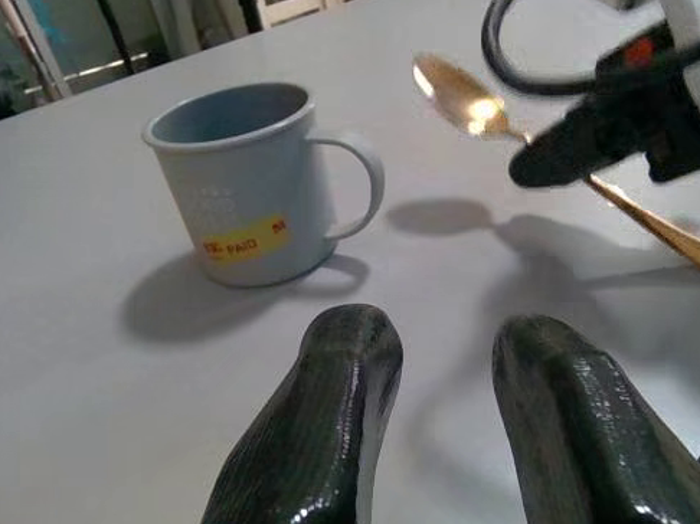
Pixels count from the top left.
[request] From this vantage point, how far off is the surface at (418,320)?
[reply] 253 mm.
[request] The surface at (344,487) and the surface at (64,333): which one is nearer to the camera?
[reply] The surface at (344,487).
[request] Give an estimate of the distance between the surface at (660,246) and the surface at (418,320).
[reply] 119 mm.
[request] How far away from the viewer does the surface at (157,315) sit?
[reply] 290 mm.
[request] How far is the surface at (344,487) located from the surface at (157,315)?
[reply] 248 mm.
